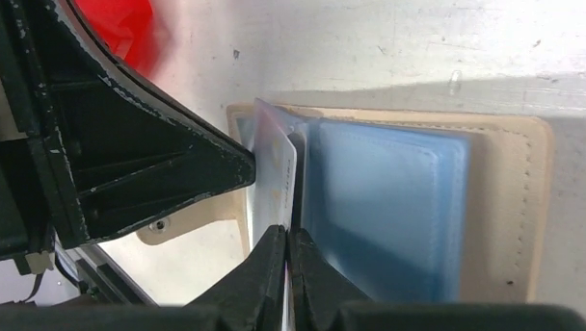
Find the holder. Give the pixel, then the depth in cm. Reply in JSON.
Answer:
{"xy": [516, 204], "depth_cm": 10.4}

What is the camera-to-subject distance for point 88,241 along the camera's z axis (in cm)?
15.9

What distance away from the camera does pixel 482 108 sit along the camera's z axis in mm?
121

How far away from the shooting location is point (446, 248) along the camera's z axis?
3.96 inches

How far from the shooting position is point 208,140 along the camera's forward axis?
0.177 meters

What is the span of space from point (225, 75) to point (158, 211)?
0.261 ft

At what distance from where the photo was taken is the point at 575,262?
109 mm

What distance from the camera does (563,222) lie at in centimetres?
11.0

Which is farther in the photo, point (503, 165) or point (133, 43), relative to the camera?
point (133, 43)

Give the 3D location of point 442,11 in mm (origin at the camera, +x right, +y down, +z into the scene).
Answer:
(44, -45, 124)

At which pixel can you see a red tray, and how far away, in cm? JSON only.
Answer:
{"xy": [106, 2], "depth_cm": 23.8}

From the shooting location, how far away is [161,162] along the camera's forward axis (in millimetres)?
169

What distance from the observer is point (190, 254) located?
29.6cm

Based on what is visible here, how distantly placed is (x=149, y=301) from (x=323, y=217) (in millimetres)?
304

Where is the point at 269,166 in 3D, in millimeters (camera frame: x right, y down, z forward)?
(-10, 1, 175)

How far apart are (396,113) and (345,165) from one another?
1.15 inches

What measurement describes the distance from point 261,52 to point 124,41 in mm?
91

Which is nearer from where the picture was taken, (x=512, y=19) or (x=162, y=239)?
(x=512, y=19)

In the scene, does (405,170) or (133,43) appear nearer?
(405,170)
